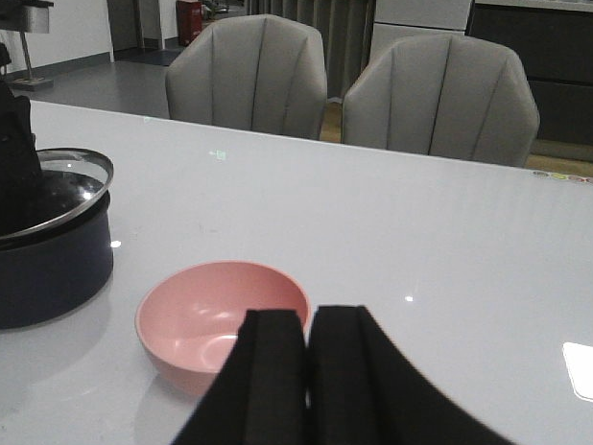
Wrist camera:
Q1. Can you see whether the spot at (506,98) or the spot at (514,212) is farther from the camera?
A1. spot at (506,98)

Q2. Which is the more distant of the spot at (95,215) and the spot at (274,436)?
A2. spot at (95,215)

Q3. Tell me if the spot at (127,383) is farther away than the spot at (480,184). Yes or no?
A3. no

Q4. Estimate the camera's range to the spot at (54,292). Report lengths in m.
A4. 0.422

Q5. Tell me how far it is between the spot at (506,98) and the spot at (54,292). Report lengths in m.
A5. 1.094

